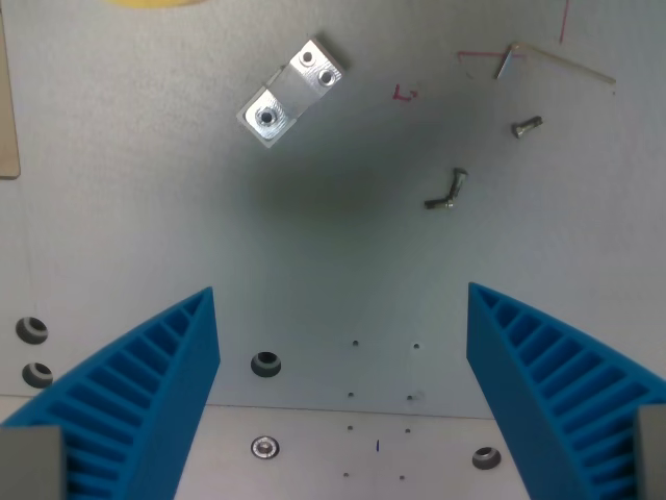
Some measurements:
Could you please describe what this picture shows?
Two ribbed blue gripper fingers are positioned over a grey work surface with holes, on which lie a silver metal bracket, several small screws and some red markings.
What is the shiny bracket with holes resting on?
The grey work surface.
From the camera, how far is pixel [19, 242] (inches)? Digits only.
13.6
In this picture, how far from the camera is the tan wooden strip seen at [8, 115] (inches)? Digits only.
12.5
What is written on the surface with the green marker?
The visible marks are red, not green.
